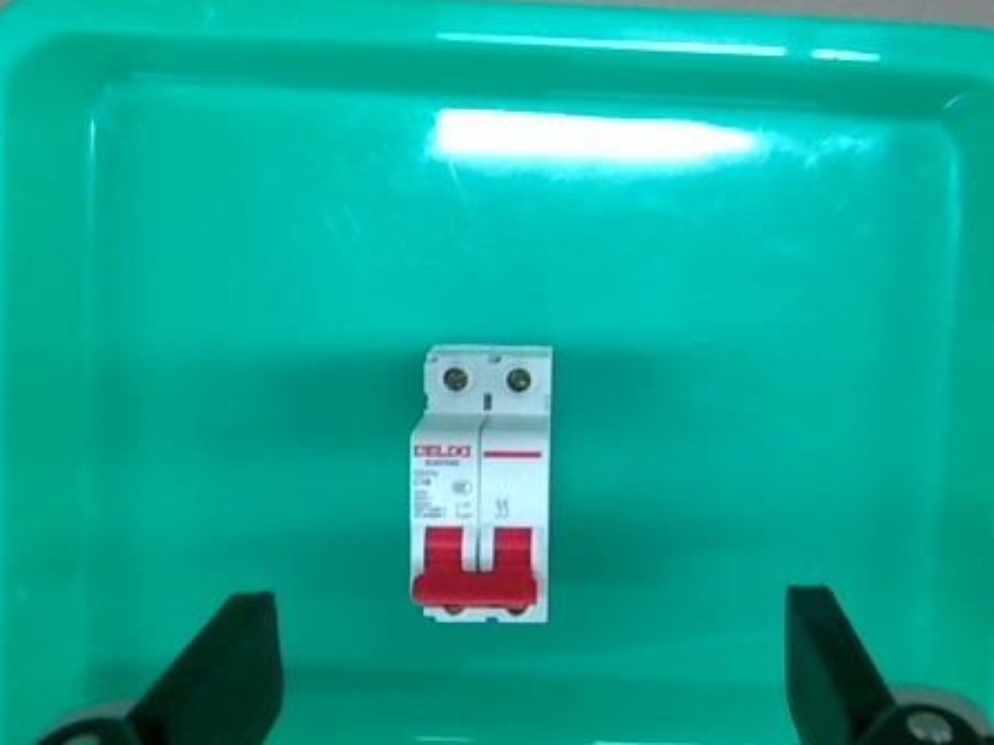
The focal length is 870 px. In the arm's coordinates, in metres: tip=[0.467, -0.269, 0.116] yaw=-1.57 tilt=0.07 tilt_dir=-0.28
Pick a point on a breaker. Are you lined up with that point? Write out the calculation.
Breaker: at (482, 433)
Where the gripper would land: (541, 507)
Gap right in the image ≈ -0.016 m
Gap up in the image ≈ 0.019 m
Image right, in the arm's axes = (cos(yaw), sin(yaw)) = (cos(-1.57), sin(-1.57)) = (0.001, -1.000)
Image up, in the arm's axes = (-sin(yaw), cos(yaw)) = (1.000, 0.001)
Move = gap right × image right + gap up × image up = -0.016 × (0.001, -1.000) + 0.019 × (1.000, 0.001) = (0.019, 0.016) m
New position = tip + move = (0.467, -0.269) + (0.019, 0.016) = (0.486, -0.253) m
Distance to move = √(0.019² + 0.016²) = 0.025 m
Lined up (within 0.02 m)? 0.025 ≥ 0.02, so no
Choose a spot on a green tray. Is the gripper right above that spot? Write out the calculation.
Green tray: at (778, 237)
Where the gripper would land: (541, 507)
Gap right in the image ≈ 0.078 m
Gap up in the image ≈ 0.070 m
Image right, in the arm's axes = (cos(yaw), sin(yaw)) = (cos(-1.57), sin(-1.57)) = (0.001, -1.000)
Image up, in the arm's axes = (-sin(yaw), cos(yaw)) = (1.000, 0.001)
Move = gap right × image right + gap up × image up = 0.078 × (0.001, -1.000) + 0.070 × (1.000, 0.001) = (0.070, -0.078) m
New position = tip + move = (0.467, -0.269) + (0.070, -0.078) = (0.537, -0.347) m
Distance to move = √(0.070² + (-0.078)²) = 0.105 m
Lined up (within 0.02 m)? 0.105 ≥ 0.02, so no
